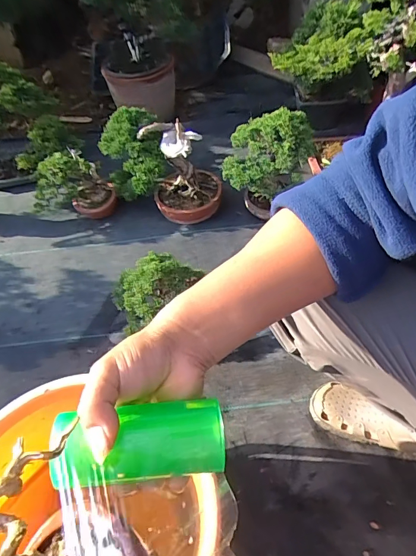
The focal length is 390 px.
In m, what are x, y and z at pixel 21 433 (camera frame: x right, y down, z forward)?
(-0.247, 0.205, 0.514)

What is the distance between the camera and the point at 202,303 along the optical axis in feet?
1.085

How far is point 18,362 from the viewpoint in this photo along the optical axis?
2.615ft

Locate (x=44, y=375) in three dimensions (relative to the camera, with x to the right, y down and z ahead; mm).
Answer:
(-329, 195, 778)

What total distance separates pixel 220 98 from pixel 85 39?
0.776 meters

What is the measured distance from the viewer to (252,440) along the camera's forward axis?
0.666 meters

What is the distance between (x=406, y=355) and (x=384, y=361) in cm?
2.3

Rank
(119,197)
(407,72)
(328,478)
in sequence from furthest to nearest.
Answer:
1. (119,197)
2. (407,72)
3. (328,478)

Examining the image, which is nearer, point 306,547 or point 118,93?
point 306,547

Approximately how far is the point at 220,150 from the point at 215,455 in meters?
1.029

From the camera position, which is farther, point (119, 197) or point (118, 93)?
point (118, 93)

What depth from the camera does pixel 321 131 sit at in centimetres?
114.4

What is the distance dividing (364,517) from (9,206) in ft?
3.589

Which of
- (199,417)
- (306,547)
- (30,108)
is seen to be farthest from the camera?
(30,108)

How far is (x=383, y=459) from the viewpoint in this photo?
63.9cm

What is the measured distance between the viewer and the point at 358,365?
0.425 metres

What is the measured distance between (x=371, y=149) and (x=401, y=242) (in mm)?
79

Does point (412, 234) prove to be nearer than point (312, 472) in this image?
Yes

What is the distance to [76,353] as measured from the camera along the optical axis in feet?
2.636

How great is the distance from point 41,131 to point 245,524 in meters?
1.071

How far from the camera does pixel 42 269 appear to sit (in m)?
0.951

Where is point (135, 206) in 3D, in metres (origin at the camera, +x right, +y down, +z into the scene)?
(-0.191, -0.186, 1.018)

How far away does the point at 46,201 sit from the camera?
0.989 meters
